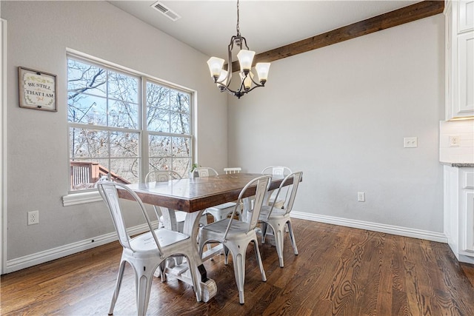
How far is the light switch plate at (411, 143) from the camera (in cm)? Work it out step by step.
Edge pixels: (403, 142), (417, 142)
Actual span ~ 17.9 cm
Span in the image = 417 - 403 = 14 px
Focal length ~ 230 px
Distance from the camera = focal length * actual span / span in the image = 230 * 17.9 / 14 = 294.1 cm
